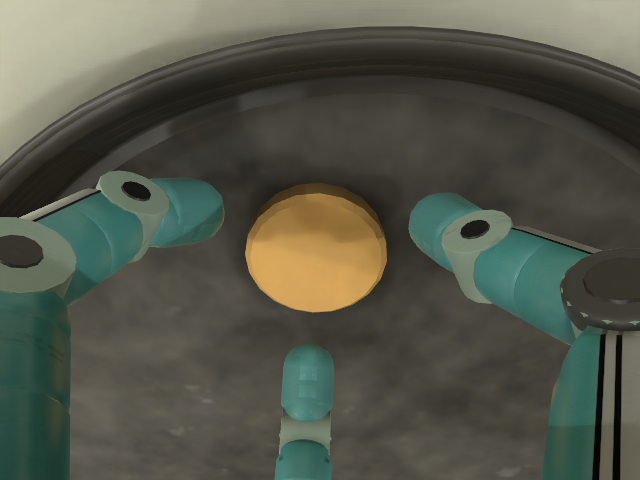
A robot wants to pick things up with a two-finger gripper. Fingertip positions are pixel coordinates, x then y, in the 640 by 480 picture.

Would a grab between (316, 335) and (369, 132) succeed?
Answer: Yes

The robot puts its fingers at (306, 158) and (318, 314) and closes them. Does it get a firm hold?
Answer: Yes

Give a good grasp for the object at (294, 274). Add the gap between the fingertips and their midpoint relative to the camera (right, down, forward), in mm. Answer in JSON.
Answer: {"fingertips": [[217, 240], [415, 248]], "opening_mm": 68, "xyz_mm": [-1, 2, 148]}

